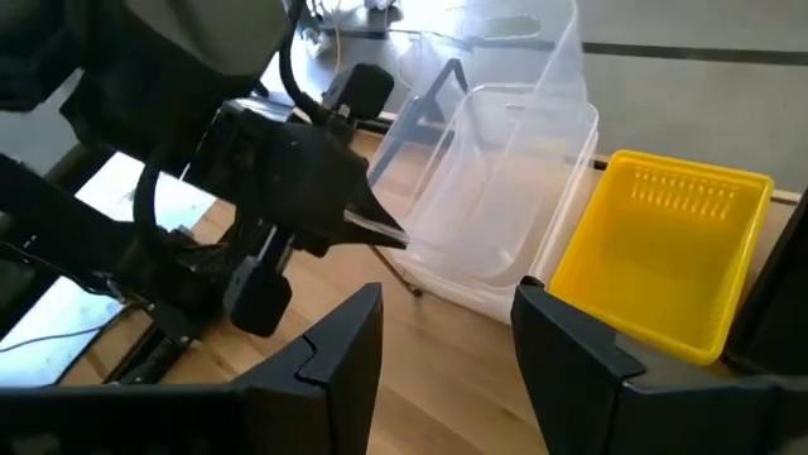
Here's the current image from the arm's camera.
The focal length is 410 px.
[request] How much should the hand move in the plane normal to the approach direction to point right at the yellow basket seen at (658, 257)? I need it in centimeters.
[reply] Move the gripper 22.5 centimeters to the right and 10.6 centimeters down.
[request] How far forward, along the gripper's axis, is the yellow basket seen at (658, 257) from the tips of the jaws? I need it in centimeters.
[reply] Estimated 25.9 centimeters.
